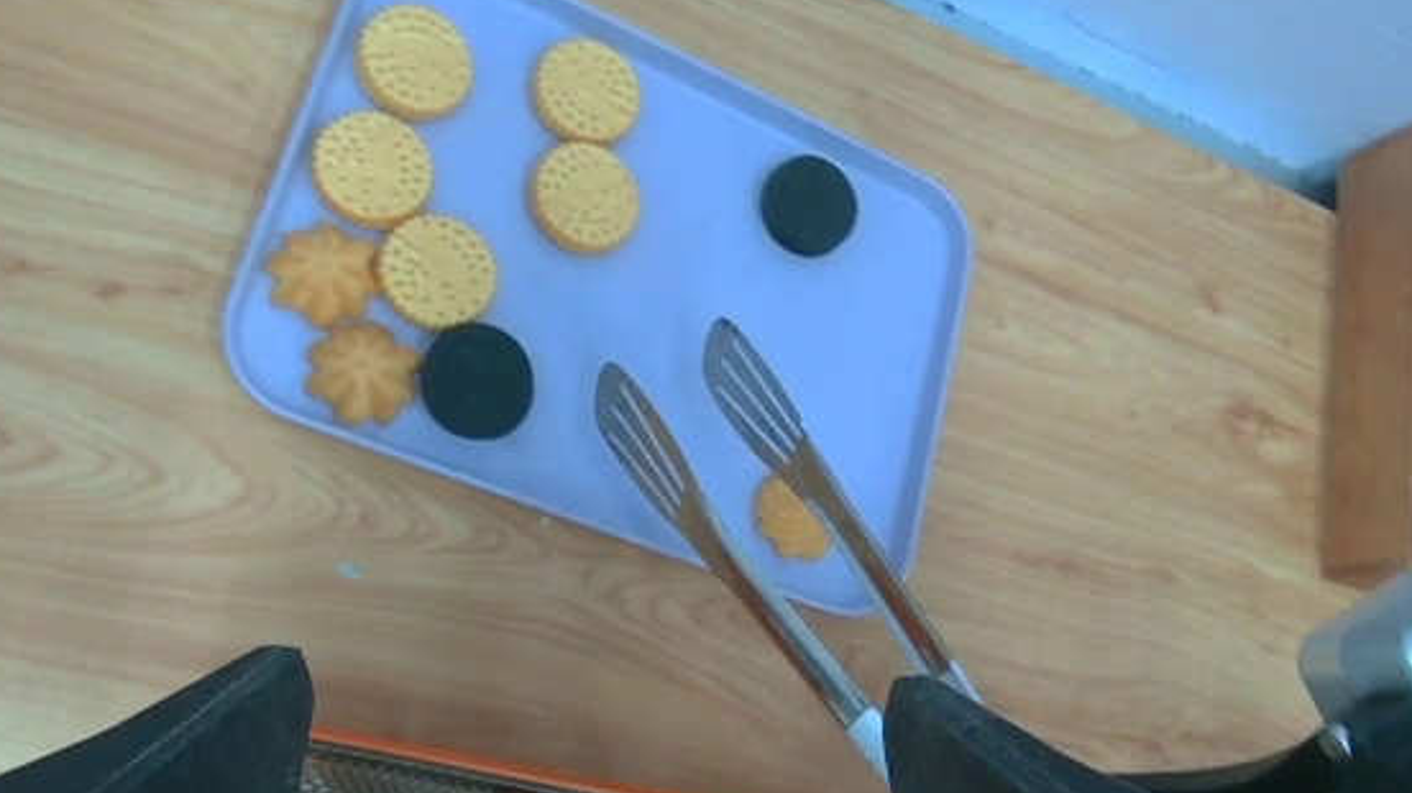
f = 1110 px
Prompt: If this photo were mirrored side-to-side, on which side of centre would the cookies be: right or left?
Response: right

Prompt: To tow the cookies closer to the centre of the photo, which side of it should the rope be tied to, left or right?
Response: right

